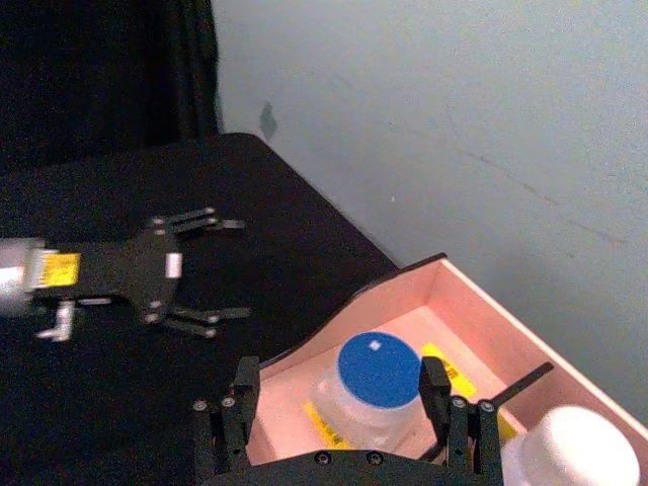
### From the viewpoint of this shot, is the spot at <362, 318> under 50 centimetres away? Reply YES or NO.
YES

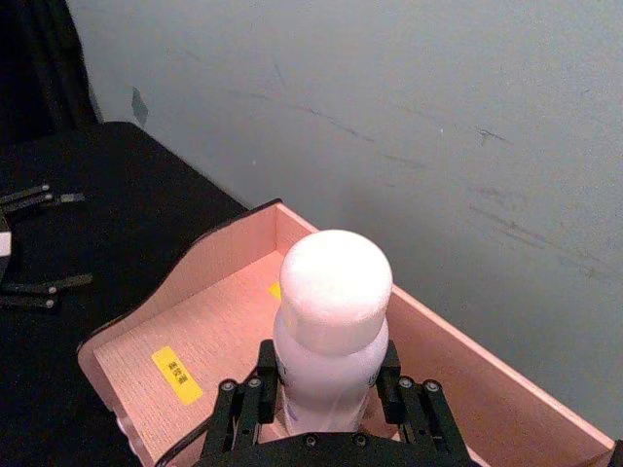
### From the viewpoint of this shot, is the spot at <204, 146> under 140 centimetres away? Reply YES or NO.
YES

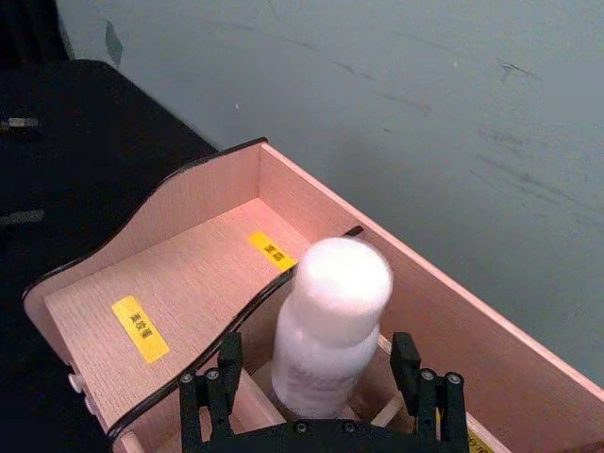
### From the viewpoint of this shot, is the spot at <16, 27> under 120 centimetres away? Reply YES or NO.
YES

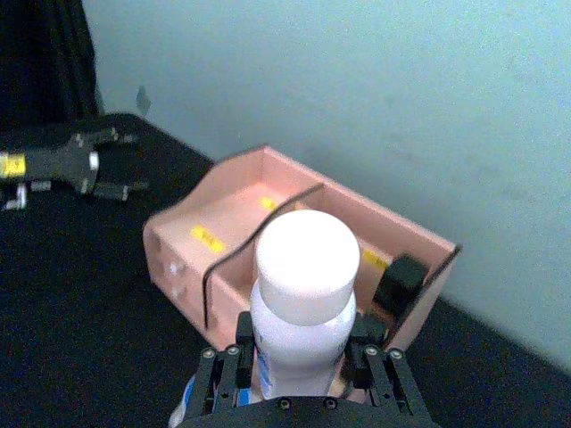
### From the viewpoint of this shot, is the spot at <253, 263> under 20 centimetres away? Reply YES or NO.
NO

